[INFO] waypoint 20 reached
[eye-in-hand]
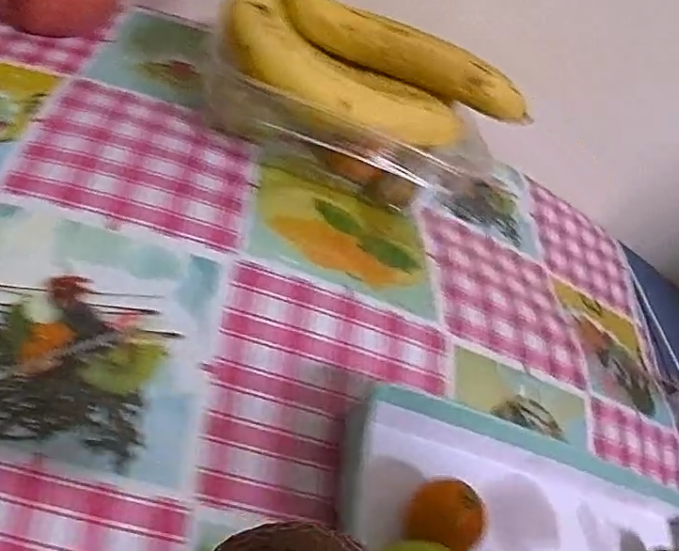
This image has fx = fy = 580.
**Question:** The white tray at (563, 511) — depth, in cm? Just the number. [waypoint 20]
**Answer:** 29.7

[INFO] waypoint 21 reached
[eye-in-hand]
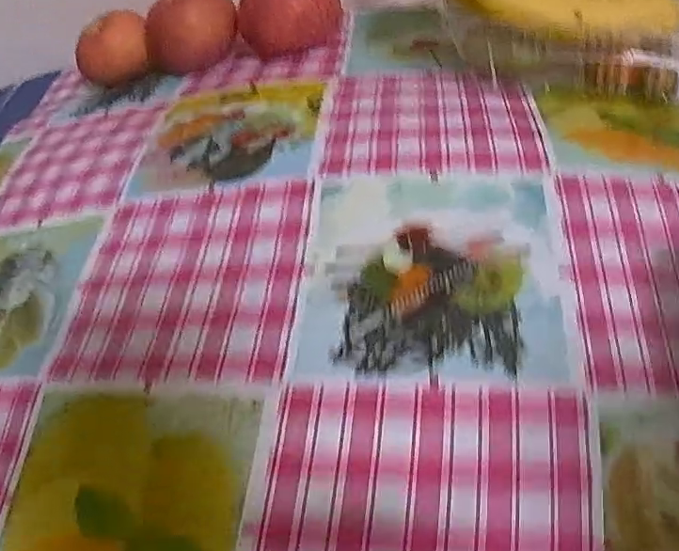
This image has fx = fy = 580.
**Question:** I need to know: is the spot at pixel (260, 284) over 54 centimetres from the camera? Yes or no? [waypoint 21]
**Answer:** No.

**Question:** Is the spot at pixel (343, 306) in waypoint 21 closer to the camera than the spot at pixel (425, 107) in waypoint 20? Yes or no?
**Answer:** Yes.

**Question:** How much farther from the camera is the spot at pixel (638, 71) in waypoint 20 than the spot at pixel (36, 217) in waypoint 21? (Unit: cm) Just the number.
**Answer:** 10.4

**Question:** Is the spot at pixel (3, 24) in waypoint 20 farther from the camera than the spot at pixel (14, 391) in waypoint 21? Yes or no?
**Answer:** Yes.

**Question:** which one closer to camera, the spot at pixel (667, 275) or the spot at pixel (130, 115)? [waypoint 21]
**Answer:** spot at pixel (667, 275)

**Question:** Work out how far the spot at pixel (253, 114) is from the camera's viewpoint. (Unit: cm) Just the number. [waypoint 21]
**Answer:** 37.8

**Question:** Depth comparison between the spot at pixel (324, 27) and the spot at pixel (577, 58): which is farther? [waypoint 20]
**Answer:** spot at pixel (577, 58)

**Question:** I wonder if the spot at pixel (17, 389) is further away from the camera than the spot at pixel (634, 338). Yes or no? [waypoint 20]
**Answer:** No.

